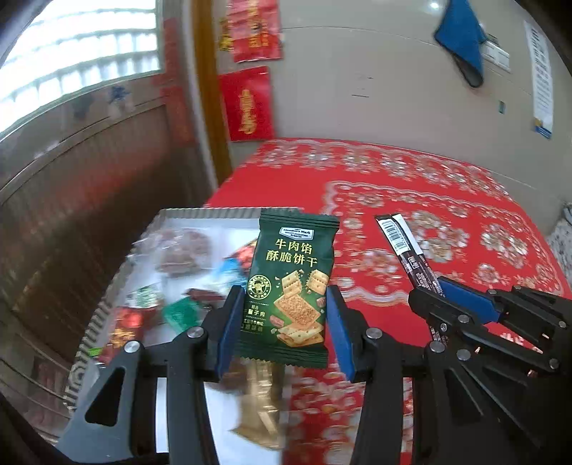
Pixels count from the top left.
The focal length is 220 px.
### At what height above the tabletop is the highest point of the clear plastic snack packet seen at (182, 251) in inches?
~1.9 inches

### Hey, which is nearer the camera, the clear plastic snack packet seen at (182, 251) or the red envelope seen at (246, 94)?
the clear plastic snack packet

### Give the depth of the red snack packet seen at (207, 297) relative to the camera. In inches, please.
~8.0 inches

